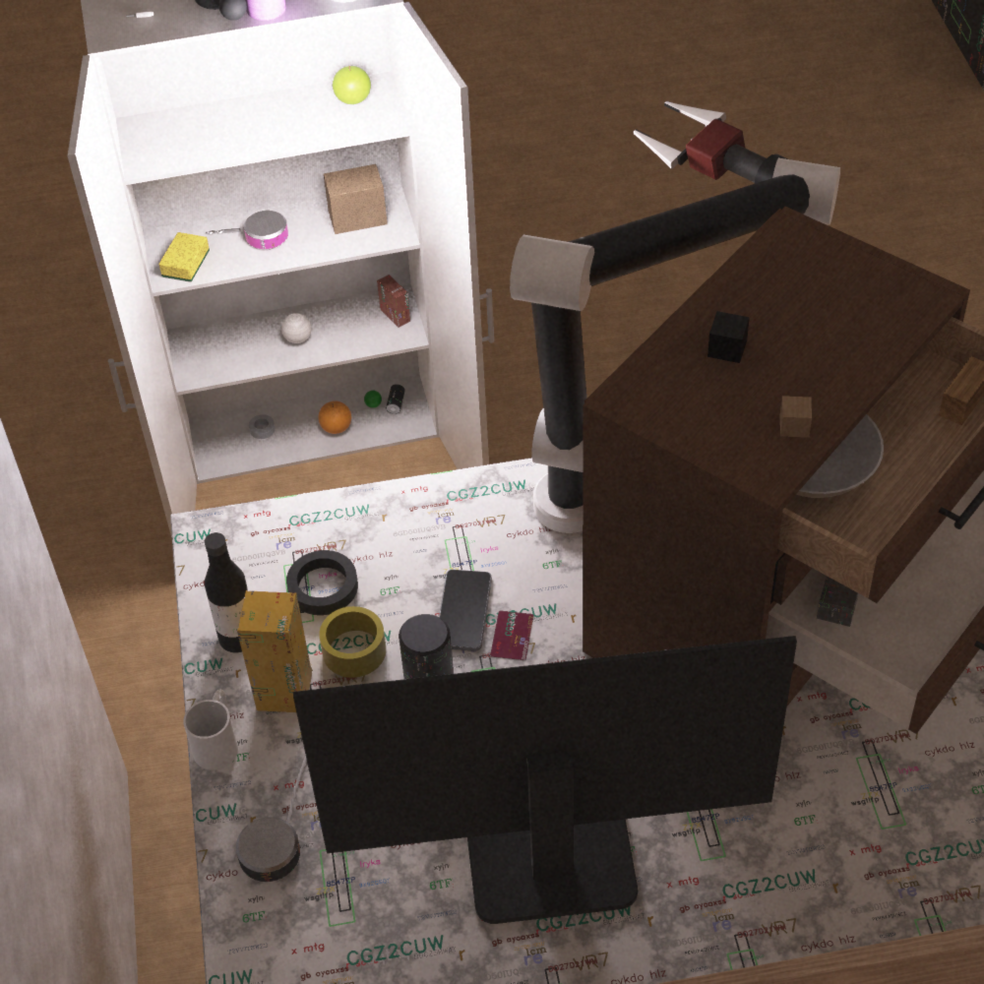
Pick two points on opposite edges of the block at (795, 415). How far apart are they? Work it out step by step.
Real span ≈ 4.8 cm
Opposite edges: (795, 435), (796, 396)
Span in the image = √((796 − 795)² + (435 − 396)²) = 39 px
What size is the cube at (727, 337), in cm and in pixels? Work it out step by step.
Real span ≈ 5.9 cm
Opposite edges: (723, 360), (732, 314)
Span in the image = √((732 − 723)² + (360 − 314)²) = 47 px
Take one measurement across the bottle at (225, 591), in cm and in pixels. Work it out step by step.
Real span ≈ 5.9 cm
Opposite edges: (206, 596), (247, 587)
Span in the image = √((247 − 206)² + (596 − 587)²) = 42 px
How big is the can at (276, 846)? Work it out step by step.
Real span ≈ 8.3 cm
Opposite edges: (238, 856), (298, 841)
Span in the image = √((298 − 238)² + (856 − 841)²) = 62 px
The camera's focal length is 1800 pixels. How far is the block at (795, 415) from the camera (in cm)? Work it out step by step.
Distance from the camera = focal length × real span ÷ span in the image = 1800 × 4.8 ÷ 39 = 221.5 cm
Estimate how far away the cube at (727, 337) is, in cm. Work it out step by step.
Distance from the camera = focal length × real span ÷ span in the image = 1800 × 5.9 ÷ 47 = 226.0 cm
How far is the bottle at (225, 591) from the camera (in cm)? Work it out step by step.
Distance from the camera = focal length × real span ÷ span in the image = 1800 × 5.9 ÷ 42 = 252.9 cm
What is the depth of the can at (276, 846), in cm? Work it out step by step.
Distance from the camera = focal length × real span ÷ span in the image = 1800 × 8.3 ÷ 62 = 241.0 cm
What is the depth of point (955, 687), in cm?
261.6
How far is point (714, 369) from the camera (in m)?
2.31
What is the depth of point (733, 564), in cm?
228.4
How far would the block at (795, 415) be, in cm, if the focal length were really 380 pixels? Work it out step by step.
Distance from the camera = focal length × real span ÷ span in the image = 380 × 4.8 ÷ 39 = 46.8 cm
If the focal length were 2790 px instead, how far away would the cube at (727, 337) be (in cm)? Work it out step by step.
Distance from the camera = focal length × real span ÷ span in the image = 2790 × 5.9 ÷ 47 = 350.2 cm
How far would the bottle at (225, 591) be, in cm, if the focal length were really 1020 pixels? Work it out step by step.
Distance from the camera = focal length × real span ÷ span in the image = 1020 × 5.9 ÷ 42 = 143.3 cm
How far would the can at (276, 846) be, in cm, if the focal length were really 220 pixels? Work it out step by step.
Distance from the camera = focal length × real span ÷ span in the image = 220 × 8.3 ÷ 62 = 29.5 cm
